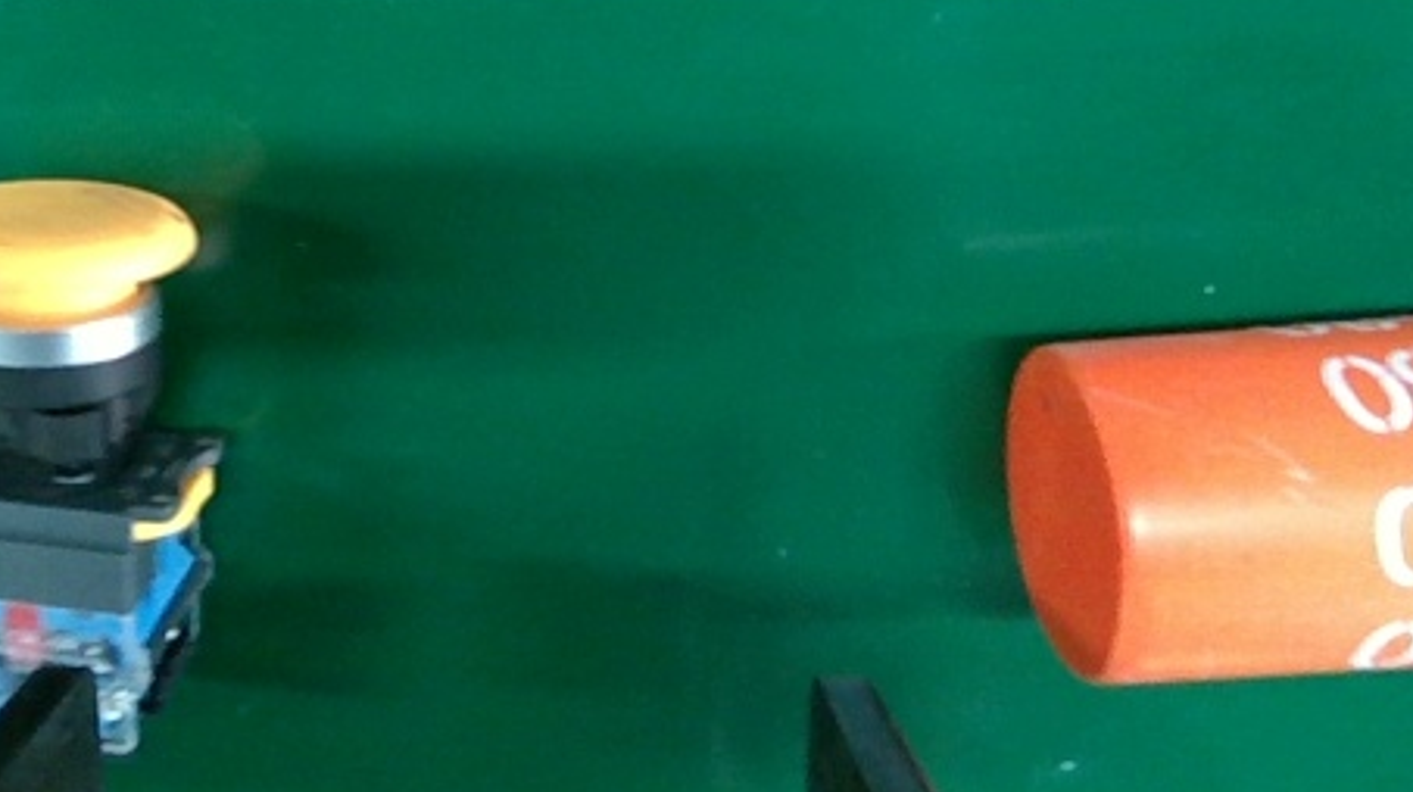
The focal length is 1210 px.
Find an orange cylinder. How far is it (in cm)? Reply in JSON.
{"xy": [1267, 500], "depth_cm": 15.1}
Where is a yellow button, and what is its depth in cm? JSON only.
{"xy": [32, 257], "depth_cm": 15.8}
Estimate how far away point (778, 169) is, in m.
0.176
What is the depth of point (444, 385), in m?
0.185
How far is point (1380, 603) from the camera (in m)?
0.152
